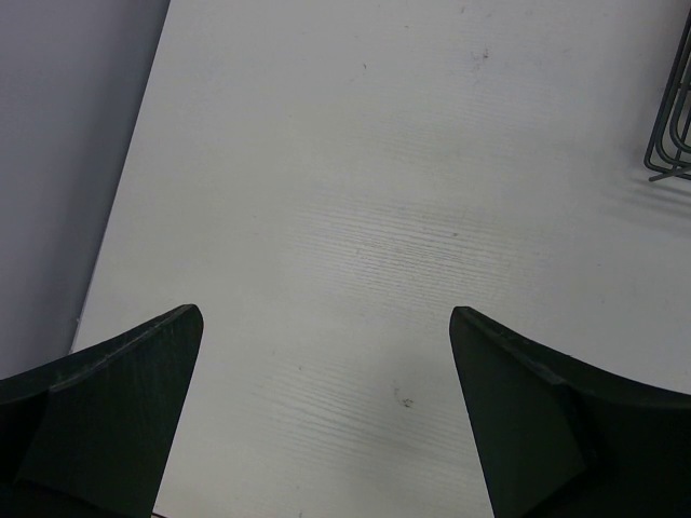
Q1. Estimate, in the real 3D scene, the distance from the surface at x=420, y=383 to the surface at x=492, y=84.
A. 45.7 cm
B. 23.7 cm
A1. B. 23.7 cm

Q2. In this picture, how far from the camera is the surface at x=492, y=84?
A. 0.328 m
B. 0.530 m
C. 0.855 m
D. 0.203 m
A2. A. 0.328 m

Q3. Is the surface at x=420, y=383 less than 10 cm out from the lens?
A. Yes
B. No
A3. B. No

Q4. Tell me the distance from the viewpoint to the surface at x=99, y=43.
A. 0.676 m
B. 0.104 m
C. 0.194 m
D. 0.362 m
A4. D. 0.362 m

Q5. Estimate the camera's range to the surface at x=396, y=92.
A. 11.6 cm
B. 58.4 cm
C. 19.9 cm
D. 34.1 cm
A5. D. 34.1 cm

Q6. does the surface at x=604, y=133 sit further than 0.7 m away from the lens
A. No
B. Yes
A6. A. No

